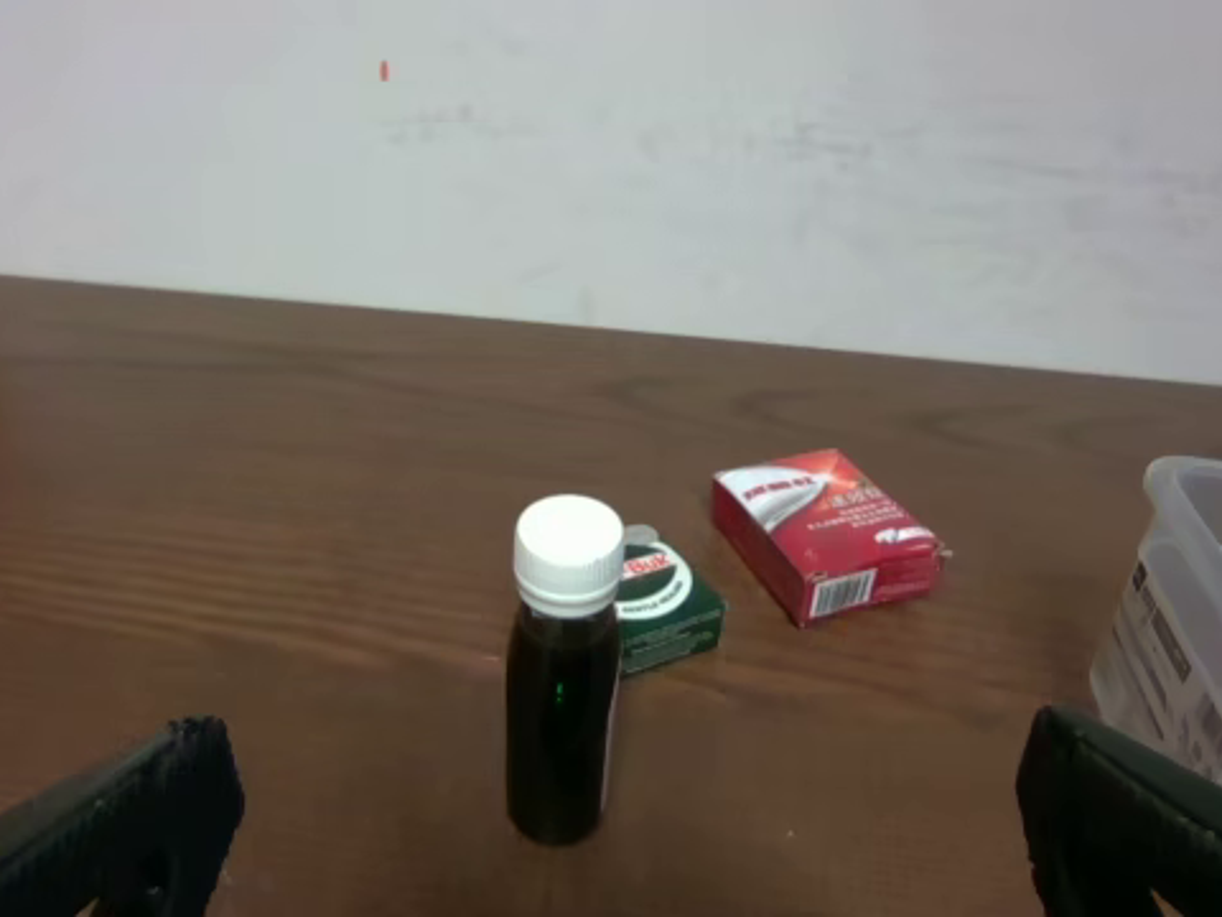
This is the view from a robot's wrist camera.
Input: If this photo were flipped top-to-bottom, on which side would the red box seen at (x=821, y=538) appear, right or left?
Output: right
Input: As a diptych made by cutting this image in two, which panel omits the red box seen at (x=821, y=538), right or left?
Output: left
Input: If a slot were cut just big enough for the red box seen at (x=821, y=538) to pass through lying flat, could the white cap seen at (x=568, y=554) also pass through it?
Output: yes
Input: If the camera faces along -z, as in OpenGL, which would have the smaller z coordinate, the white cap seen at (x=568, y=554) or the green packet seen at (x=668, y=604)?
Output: the green packet
